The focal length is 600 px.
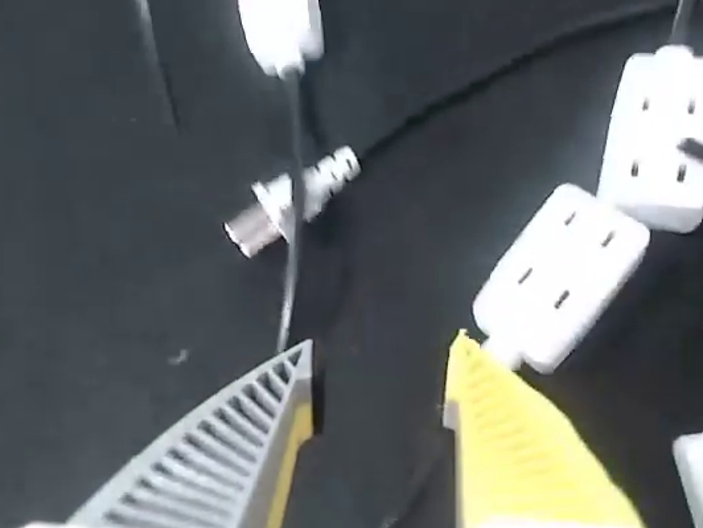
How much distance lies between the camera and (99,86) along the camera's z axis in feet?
0.872

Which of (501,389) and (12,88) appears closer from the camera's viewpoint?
(501,389)

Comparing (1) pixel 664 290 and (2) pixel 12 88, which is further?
(2) pixel 12 88

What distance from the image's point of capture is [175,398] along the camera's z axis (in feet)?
0.696

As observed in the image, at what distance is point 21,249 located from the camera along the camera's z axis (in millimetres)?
253

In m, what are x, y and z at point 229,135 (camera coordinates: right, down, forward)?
(-0.048, -0.051, 0.237)

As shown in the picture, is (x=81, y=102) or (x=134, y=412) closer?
(x=134, y=412)

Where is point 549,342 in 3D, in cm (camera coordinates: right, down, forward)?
(5.3, 2.1, 16.3)

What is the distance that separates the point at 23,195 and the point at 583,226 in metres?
0.228

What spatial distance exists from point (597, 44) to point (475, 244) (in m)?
0.079

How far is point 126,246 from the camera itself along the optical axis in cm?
23.6

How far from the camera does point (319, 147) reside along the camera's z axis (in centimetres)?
22.3

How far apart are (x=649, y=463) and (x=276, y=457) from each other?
0.375 feet

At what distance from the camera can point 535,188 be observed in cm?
19.4

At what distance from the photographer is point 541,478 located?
7.9 cm

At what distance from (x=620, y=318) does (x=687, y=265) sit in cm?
2.4

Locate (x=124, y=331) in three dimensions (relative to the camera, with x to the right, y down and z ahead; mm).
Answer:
(-85, 25, 226)

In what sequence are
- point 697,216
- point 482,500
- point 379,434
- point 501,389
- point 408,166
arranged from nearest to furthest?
point 482,500 < point 501,389 < point 697,216 < point 379,434 < point 408,166

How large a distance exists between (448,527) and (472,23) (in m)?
0.169

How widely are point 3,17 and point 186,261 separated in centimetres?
18.2

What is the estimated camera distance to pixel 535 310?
167 mm

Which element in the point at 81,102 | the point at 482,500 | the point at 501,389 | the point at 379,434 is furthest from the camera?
the point at 81,102

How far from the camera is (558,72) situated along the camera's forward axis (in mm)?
203
